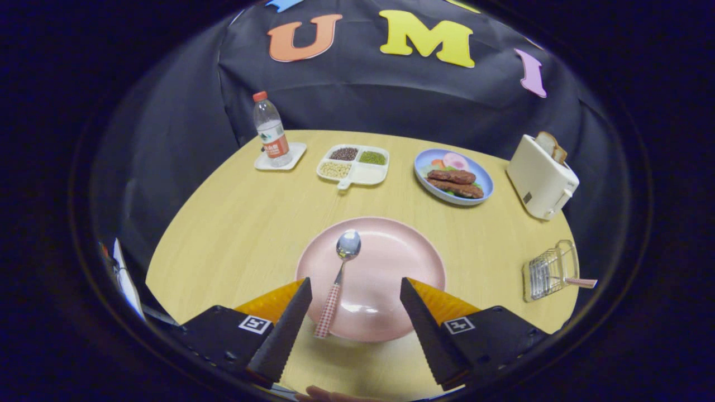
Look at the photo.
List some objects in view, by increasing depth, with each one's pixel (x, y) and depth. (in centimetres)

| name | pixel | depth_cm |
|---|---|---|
| pink plate | [370, 308] | 20.4 |
| metal spoon | [348, 245] | 26.2 |
| plastic water bottle | [267, 121] | 32.3 |
| white divided tray | [361, 173] | 39.7 |
| blue plate | [423, 161] | 42.8 |
| white square plate | [297, 149] | 48.0 |

